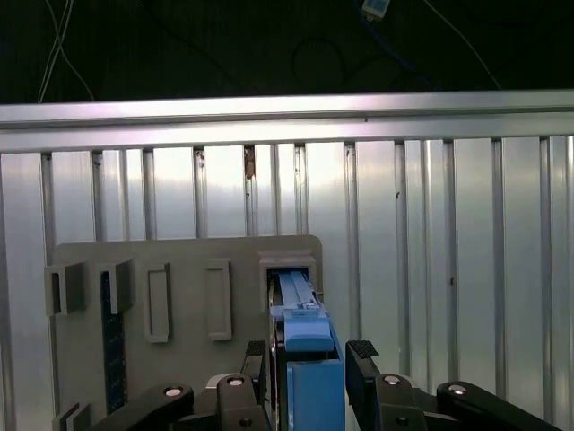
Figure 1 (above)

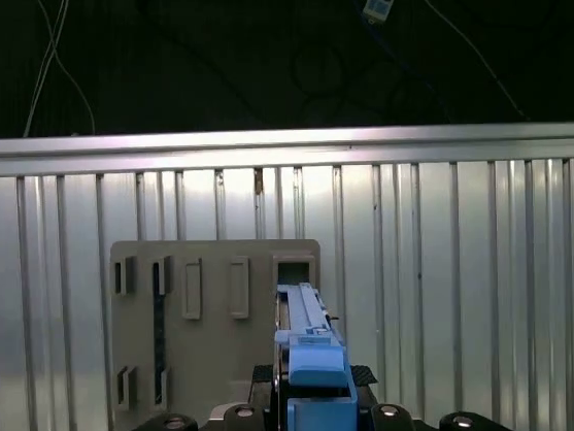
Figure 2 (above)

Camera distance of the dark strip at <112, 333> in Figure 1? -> Approximately 254 millimeters
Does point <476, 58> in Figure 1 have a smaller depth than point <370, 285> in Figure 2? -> No
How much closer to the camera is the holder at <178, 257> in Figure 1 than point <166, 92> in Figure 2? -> 942 millimeters
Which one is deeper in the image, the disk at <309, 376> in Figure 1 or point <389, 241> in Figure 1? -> Point <389, 241> in Figure 1
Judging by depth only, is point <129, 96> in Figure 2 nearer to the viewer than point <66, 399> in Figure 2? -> No
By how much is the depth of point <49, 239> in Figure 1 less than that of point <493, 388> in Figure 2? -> 137 millimeters
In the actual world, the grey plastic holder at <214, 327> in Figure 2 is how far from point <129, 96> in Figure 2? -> Approximately 1015 millimeters
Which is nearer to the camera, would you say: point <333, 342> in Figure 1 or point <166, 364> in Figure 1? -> Point <333, 342> in Figure 1
